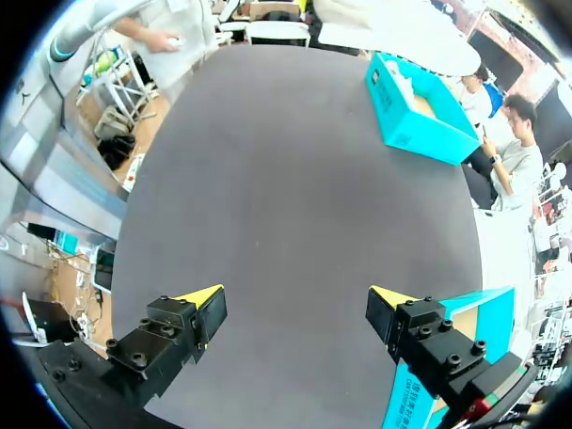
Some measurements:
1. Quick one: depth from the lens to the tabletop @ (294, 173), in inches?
It's 16.3 in away.
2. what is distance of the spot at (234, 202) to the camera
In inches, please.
Estimated at 15.2 in.
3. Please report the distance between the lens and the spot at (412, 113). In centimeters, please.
That's 33.6 cm.
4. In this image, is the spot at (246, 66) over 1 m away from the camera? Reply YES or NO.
NO
